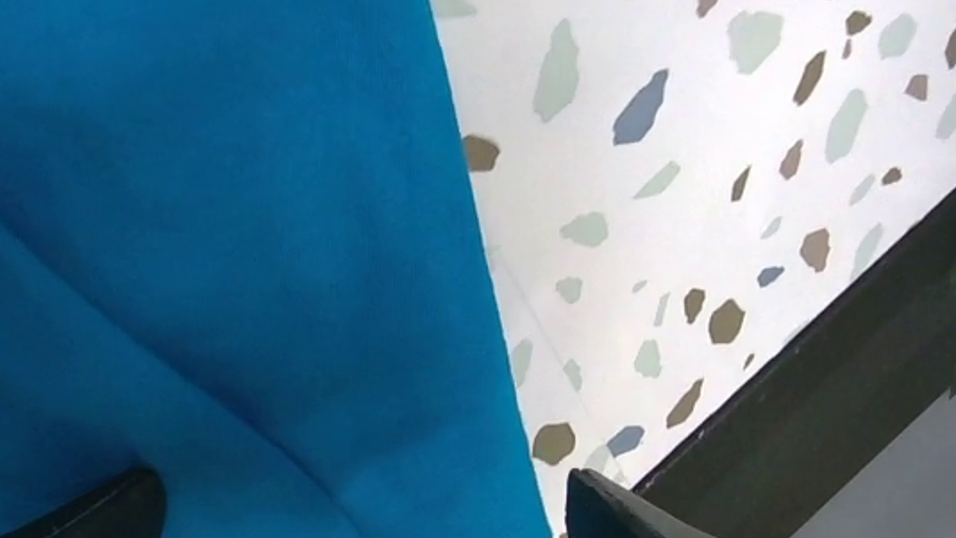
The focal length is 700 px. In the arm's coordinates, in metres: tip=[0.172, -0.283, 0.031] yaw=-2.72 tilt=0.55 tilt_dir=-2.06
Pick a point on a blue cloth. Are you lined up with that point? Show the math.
Blue cloth: at (147, 213)
Spot straight below the gripper: (331, 439)
Gap right in the image ≈ -0.031 m
Gap up in the image ≈ 0.057 m
Image right, in the arm's axes = (cos(yaw), sin(yaw)) = (cos(-2.72), sin(-2.72)) = (-0.912, -0.409)
Image up, in the arm's axes = (-sin(yaw), cos(yaw)) = (0.409, -0.912)
Move = gap right · image right + gap up · image up = -0.031 · (-0.912, -0.409) + 0.057 · (0.409, -0.912) = (0.052, -0.039) m
Goal = tip + move = (0.172, -0.283) + (0.052, -0.039) = (0.224, -0.322) m
Distance to move = √(0.052² + (-0.039)²) = 0.065 m
Lined up (within 0.02 m)? 0.065 ≥ 0.02, so no
